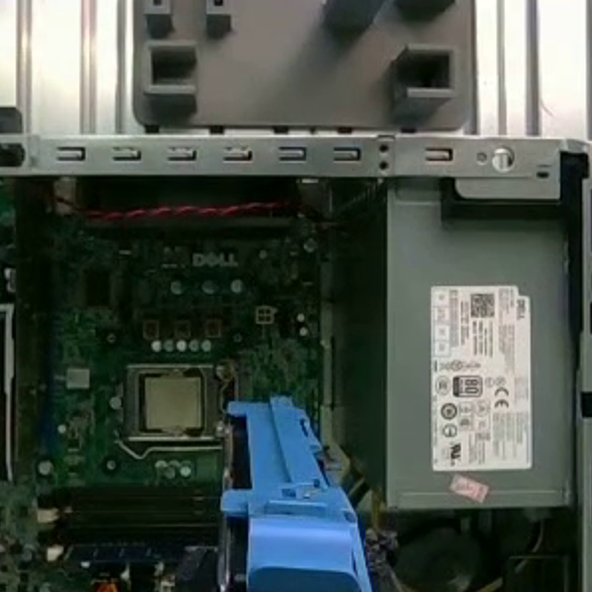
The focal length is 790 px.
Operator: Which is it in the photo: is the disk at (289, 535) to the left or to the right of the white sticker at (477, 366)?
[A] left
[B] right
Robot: A
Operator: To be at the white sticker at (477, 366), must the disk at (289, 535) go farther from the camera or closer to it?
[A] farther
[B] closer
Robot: A
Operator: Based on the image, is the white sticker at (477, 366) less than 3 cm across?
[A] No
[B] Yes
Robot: A
